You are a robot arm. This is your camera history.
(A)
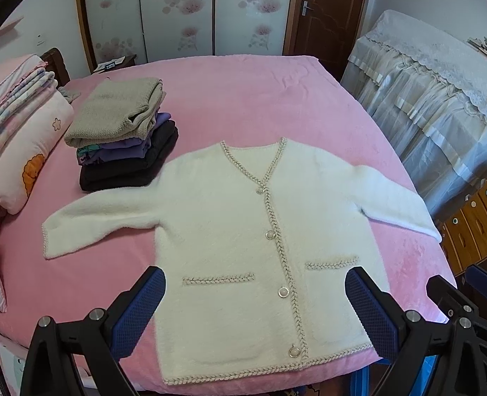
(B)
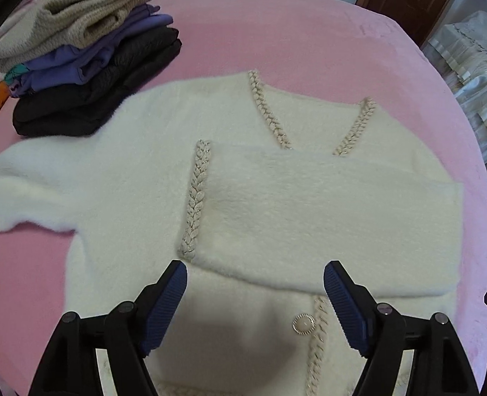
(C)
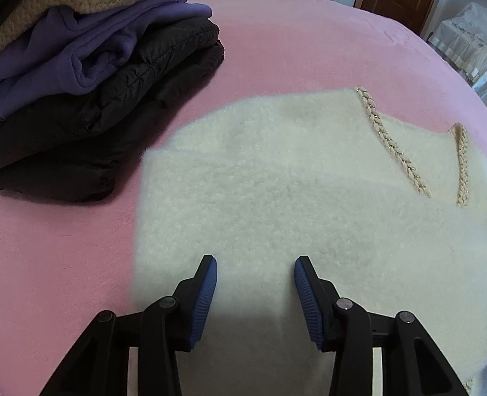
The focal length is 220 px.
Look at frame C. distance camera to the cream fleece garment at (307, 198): 14.6 centimeters.
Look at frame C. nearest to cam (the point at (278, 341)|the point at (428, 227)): The point at (278, 341).
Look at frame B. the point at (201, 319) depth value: 19.5 centimeters.
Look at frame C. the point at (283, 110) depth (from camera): 19.4 centimeters.
